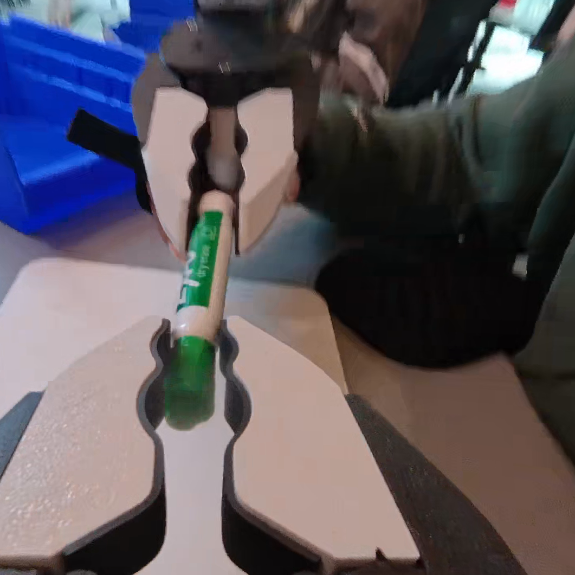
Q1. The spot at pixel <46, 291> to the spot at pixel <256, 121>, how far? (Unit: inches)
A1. about 7.2 in

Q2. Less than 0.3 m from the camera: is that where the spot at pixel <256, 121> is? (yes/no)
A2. yes

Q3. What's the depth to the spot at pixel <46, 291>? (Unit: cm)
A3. about 28.4 cm

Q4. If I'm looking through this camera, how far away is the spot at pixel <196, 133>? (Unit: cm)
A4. about 22.1 cm

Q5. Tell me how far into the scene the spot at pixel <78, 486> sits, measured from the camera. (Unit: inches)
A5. about 2.5 in

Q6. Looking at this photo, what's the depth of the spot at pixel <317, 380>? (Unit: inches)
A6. about 4.0 in

